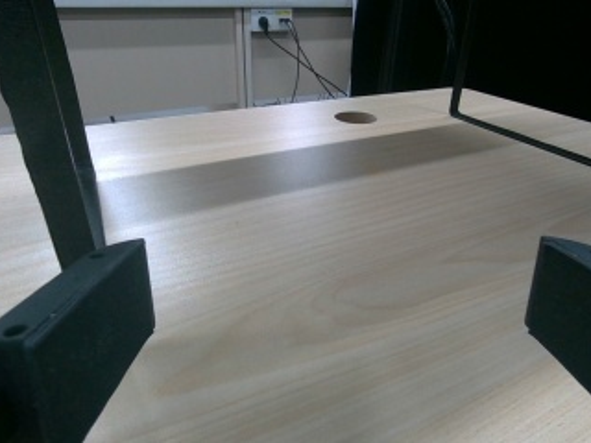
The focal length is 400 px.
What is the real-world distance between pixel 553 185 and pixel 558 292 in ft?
1.167

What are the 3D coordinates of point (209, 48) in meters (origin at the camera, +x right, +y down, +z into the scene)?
(-0.295, -0.595, 1.390)

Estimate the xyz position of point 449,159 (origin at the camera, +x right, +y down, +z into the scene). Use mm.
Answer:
(174, -70, 447)

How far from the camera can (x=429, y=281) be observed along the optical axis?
0.257m

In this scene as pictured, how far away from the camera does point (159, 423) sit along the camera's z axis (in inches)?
6.75

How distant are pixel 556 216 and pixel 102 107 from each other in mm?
1354

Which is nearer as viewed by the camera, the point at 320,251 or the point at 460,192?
the point at 320,251

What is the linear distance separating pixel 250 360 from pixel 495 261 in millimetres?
184

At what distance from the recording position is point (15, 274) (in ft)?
0.882

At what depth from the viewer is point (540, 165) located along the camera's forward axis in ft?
1.427

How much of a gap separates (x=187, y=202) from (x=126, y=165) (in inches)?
4.71

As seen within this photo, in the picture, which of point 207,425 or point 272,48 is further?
point 272,48

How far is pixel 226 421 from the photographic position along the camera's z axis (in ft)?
0.566

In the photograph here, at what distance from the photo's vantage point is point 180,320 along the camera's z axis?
226 millimetres

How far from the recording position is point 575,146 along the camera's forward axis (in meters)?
0.486

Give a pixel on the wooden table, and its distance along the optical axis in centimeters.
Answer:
(331,268), 26.9 centimeters

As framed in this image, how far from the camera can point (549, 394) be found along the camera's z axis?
0.183 meters
